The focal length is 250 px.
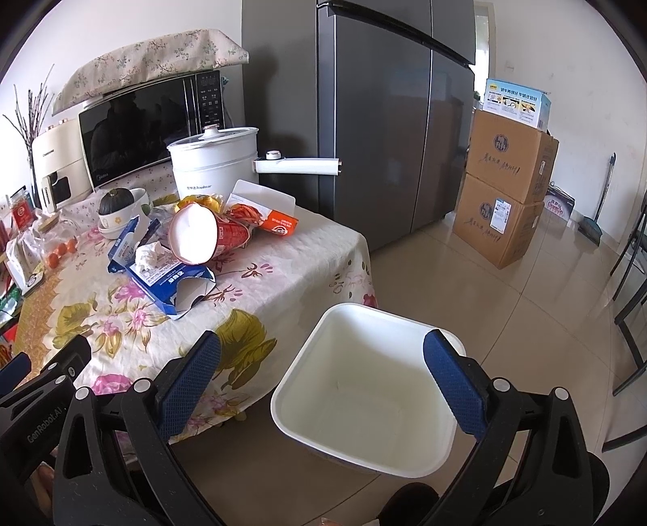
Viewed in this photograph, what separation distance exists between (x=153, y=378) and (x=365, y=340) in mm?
334

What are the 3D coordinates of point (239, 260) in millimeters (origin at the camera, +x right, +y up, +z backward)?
(-139, 7, -399)

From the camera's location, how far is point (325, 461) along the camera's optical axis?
0.391 meters

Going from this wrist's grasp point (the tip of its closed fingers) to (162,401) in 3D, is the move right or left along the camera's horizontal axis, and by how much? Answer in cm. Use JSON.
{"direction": "left", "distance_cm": 5.5}

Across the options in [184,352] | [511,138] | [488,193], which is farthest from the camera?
[488,193]

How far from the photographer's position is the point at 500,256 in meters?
0.851

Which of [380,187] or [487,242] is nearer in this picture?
[380,187]

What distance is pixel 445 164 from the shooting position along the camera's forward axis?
920 millimetres

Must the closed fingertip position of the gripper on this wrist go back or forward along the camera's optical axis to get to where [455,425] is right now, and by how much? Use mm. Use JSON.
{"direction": "forward", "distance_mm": 94}

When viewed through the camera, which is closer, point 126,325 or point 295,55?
point 126,325

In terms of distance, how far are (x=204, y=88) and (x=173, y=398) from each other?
0.780m

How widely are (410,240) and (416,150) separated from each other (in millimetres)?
390

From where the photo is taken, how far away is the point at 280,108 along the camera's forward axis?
2.210 feet

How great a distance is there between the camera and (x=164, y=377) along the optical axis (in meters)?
0.072

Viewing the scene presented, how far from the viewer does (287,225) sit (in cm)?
41.5

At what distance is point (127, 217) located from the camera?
1.473 ft

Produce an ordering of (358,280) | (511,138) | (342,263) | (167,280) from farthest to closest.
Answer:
(511,138)
(358,280)
(342,263)
(167,280)

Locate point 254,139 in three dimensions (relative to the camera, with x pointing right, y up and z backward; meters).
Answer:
(-0.167, 0.305, -0.540)

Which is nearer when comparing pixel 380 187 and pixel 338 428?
pixel 338 428

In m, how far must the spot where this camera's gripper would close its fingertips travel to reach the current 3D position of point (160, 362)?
0.247

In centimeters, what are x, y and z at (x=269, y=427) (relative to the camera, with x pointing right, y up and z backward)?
(-11.6, -35.2, -44.7)

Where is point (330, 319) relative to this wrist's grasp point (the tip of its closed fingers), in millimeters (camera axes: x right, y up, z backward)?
(10, -48, -249)

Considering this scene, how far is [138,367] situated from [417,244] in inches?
39.52

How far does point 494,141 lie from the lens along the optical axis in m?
0.724

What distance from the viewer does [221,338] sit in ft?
0.954

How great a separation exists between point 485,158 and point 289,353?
3.298ft

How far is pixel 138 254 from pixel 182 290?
0.111 meters
